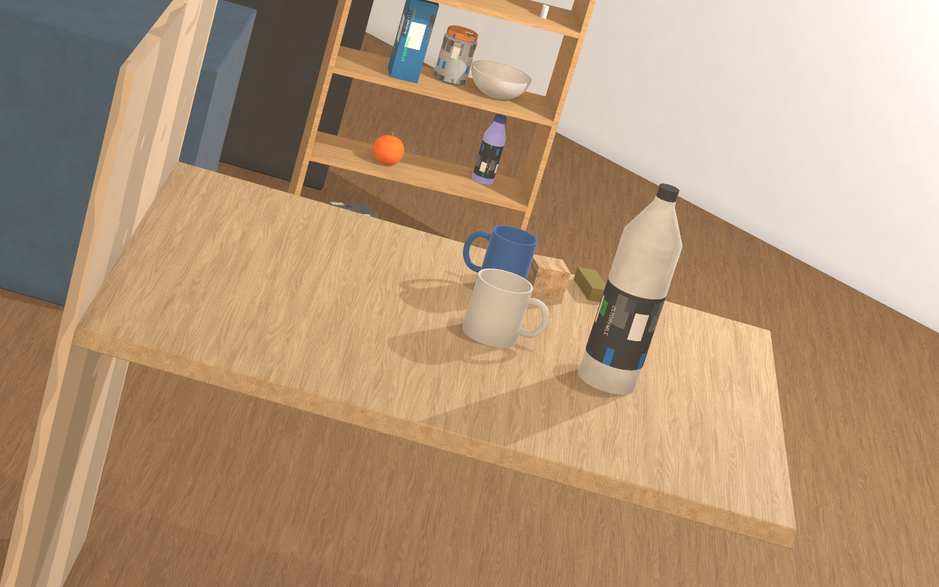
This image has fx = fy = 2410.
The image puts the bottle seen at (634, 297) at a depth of 11.3 feet.
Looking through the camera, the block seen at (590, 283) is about 12.6 feet away.
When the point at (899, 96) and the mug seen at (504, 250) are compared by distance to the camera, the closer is the mug seen at (504, 250).
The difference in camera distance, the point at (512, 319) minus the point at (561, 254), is -8.7 feet.
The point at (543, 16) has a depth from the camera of 18.4 feet.
